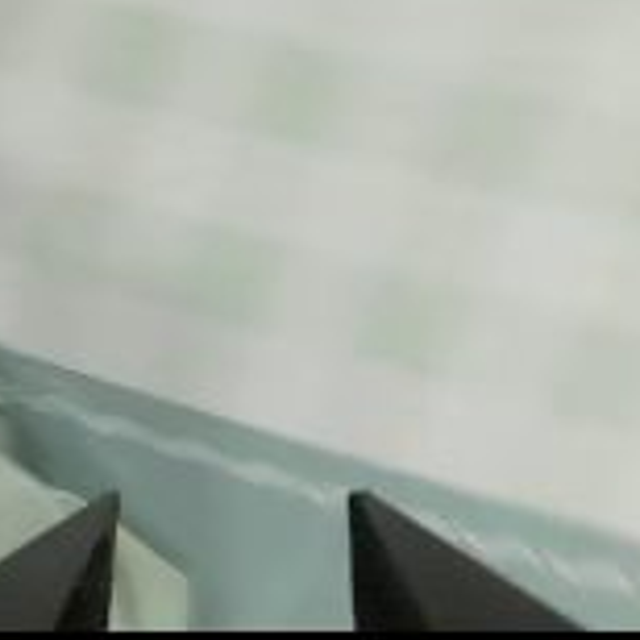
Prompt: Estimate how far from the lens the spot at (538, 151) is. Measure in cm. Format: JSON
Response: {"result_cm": 37.0}

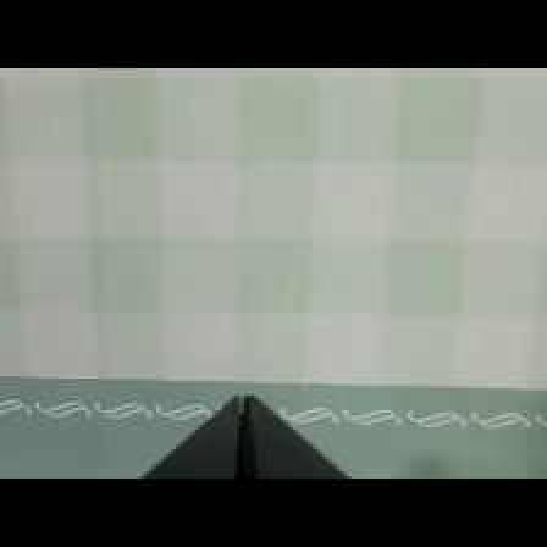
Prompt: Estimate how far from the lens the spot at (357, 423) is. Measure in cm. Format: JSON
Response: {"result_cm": 32.9}

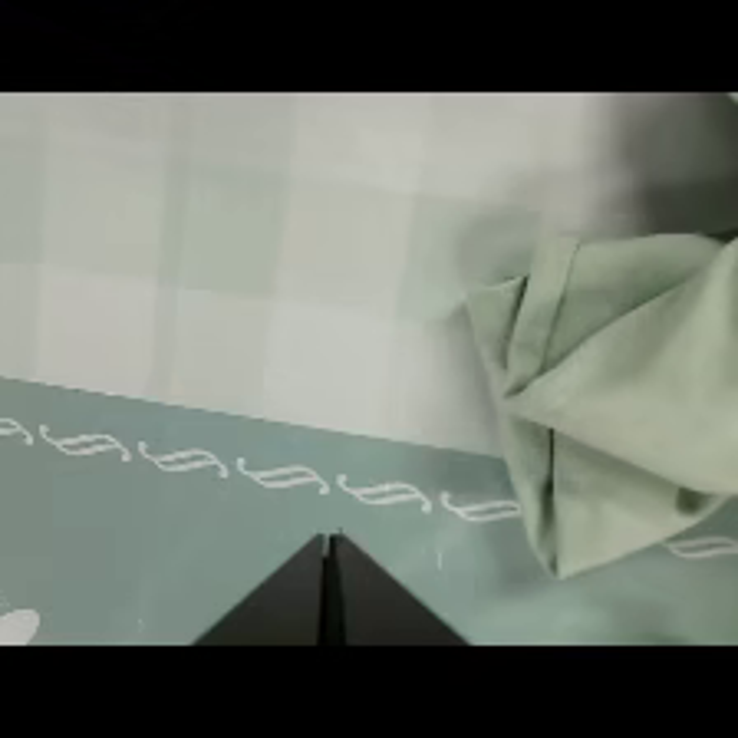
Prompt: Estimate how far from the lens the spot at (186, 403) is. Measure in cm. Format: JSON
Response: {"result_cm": 26.8}

